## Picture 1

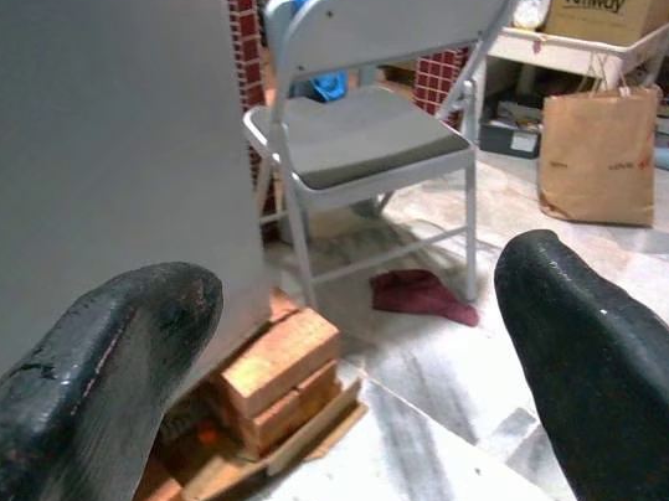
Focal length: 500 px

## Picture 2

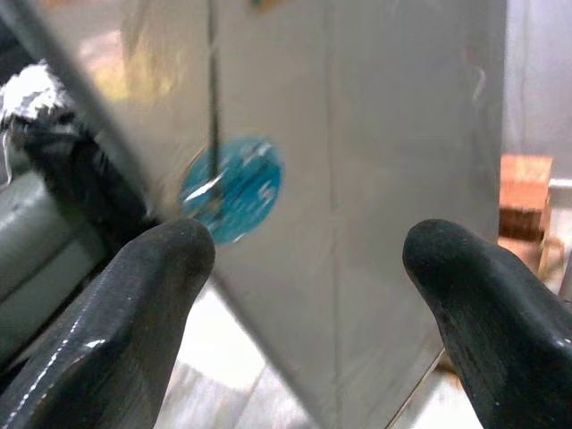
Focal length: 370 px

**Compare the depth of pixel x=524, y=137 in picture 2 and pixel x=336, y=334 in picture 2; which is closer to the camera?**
Closer: pixel x=336, y=334 in picture 2

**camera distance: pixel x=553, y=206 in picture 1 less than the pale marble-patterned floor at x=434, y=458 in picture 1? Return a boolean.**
false

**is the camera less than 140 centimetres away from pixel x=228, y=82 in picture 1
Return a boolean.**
true

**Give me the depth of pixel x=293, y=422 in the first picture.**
It's roughly 88.3 centimetres from the lens.

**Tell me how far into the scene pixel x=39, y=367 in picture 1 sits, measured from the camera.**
6.0 centimetres.

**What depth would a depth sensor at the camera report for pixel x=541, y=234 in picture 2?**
Approximately 81.4 centimetres.

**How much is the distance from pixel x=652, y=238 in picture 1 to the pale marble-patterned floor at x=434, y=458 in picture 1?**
Just about 92.8 centimetres.

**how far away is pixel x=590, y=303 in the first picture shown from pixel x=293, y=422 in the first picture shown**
86.8 centimetres or so.

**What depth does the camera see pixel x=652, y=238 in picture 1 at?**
Roughly 138.1 centimetres from the viewpoint.

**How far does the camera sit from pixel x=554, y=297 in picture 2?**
Approximately 6.5 centimetres.

